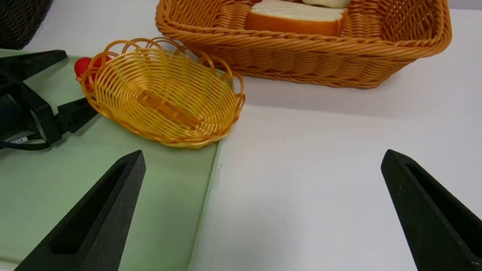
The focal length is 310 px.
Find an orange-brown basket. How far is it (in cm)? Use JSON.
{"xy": [397, 30], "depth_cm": 37.1}
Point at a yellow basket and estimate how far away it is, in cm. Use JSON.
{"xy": [168, 96], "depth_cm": 36.4}
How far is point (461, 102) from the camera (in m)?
0.359
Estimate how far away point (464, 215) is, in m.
0.081
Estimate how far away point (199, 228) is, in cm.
30.2
